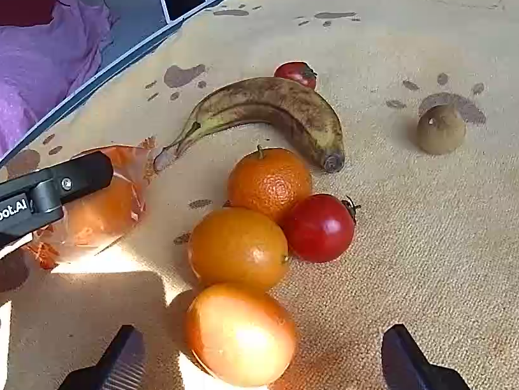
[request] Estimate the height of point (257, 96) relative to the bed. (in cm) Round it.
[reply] 2 centimeters.
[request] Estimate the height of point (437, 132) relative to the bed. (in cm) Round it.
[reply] 2 centimeters.
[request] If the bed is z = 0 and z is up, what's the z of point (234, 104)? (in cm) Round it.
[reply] 2 centimeters.
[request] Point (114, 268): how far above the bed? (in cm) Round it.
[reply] 0 centimeters.
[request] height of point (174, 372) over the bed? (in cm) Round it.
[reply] 0 centimeters.
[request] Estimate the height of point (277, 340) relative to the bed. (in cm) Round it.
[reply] 2 centimeters.
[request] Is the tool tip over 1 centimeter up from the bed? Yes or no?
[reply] Yes.
